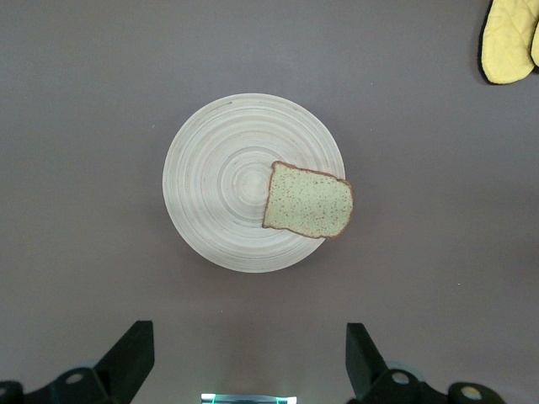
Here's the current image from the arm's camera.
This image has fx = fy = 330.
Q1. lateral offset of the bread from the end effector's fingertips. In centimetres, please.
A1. right: 7.0

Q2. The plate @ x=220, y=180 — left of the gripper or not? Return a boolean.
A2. True

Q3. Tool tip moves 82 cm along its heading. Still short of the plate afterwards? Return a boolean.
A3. False

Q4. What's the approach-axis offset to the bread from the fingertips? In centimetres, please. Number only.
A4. 37.8

